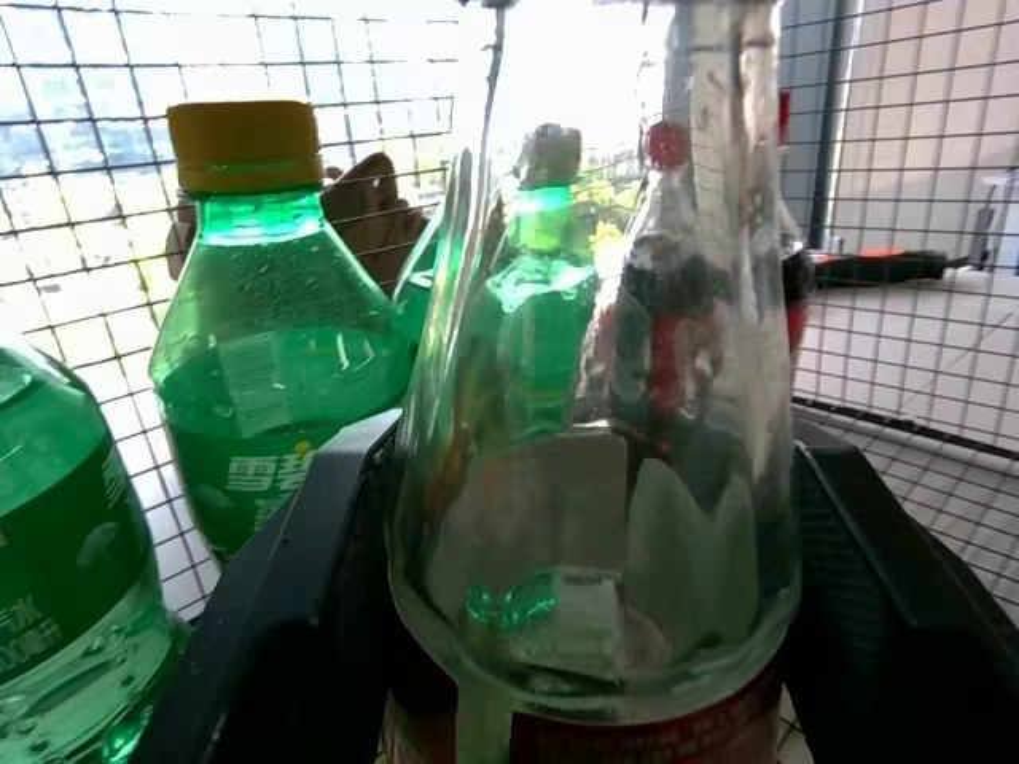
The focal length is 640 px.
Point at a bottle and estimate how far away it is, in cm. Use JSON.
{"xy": [281, 349], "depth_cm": 13.1}
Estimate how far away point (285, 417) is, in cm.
13.0
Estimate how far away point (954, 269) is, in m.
0.546
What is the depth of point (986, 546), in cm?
24.2
